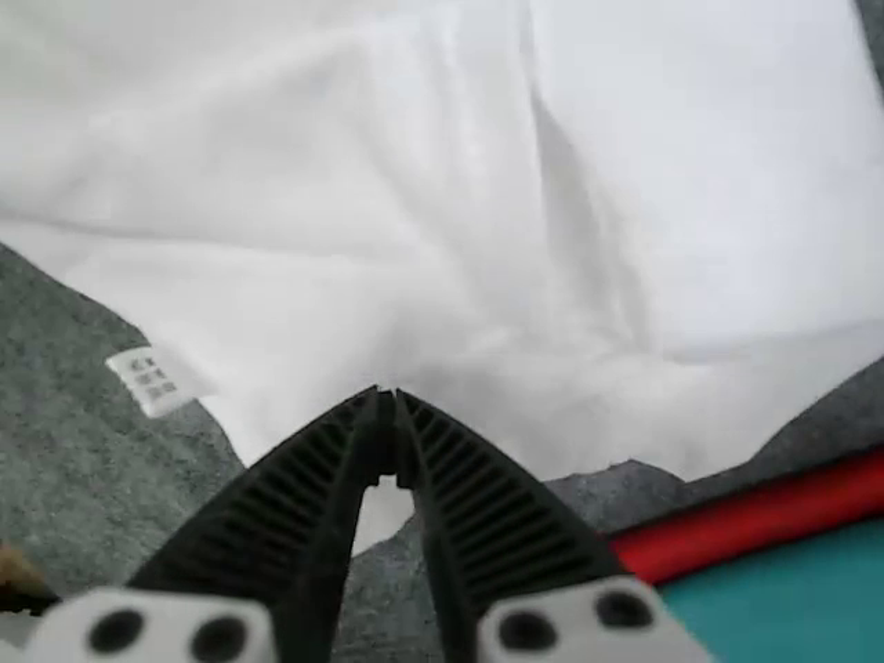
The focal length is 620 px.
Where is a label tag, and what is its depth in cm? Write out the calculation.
Position in the image: (148, 375)
Endpoints: (136, 348), (180, 405)
Span in the image = sqrt((180 - 136)^2 + (405 - 348)^2) = 72 px
True span ≈ 2.0 cm
Distance = focal length * true span / span in the image = 620 * 2.0 / 72 = 17.2 cm
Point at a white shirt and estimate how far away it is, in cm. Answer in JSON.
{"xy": [415, 180], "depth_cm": 13.7}
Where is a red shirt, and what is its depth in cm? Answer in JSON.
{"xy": [775, 528], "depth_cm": 16.0}
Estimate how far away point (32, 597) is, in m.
0.25
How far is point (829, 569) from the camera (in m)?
0.15
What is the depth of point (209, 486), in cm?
20.0
